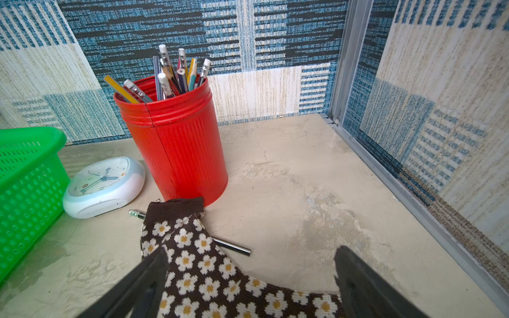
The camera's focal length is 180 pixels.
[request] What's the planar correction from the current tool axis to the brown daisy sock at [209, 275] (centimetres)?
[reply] You'd move 4.7 cm to the left and 10.7 cm down.
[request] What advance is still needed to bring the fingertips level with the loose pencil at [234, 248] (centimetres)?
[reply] The loose pencil at [234, 248] is 8.7 cm ahead.
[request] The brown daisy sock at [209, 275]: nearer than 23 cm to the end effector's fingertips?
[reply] yes
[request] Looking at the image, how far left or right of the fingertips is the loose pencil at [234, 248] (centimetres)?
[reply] 2.2 cm to the left or so.
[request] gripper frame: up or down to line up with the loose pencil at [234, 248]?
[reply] For pointing at the loose pencil at [234, 248], the required vertical shift in the gripper's frame is down.
